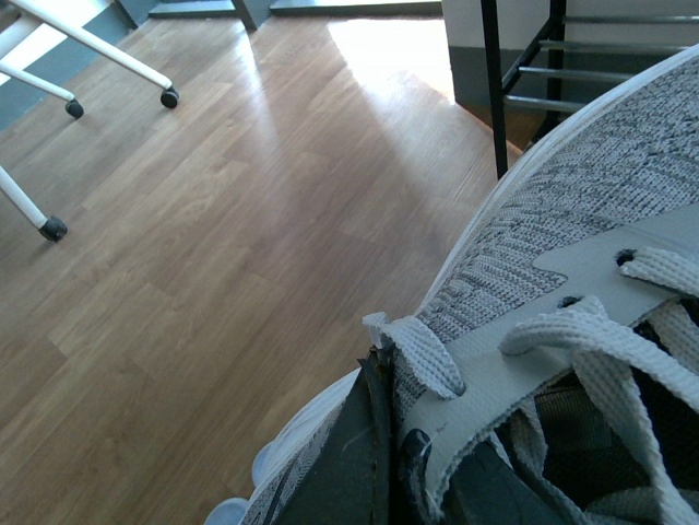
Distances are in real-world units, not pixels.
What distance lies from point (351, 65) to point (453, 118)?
43.1 centimetres

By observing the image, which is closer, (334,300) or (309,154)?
(334,300)

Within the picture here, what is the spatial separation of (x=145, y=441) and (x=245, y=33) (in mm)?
1432

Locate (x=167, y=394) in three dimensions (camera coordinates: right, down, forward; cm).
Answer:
(-27.7, 19.2, 66.2)

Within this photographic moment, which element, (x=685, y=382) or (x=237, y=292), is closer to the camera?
(x=685, y=382)

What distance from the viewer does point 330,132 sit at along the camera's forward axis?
3.122 feet

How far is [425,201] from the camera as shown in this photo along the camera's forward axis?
725mm

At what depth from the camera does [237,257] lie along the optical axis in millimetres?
794

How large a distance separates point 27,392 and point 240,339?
425 millimetres

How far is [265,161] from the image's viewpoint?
0.97 metres

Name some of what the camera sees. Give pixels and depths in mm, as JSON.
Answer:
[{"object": "grey knit sneaker", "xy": [568, 208], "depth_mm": 95}]

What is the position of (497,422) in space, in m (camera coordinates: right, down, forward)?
(0.021, 0.022, 0.062)

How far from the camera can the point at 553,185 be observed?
4.15 inches

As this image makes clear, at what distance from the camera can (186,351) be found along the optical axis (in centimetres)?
70.1

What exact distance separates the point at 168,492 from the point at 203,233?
47.8 centimetres

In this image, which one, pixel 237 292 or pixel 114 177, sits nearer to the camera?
pixel 237 292

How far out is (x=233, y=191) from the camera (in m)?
0.93

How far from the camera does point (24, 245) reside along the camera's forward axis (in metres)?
1.09
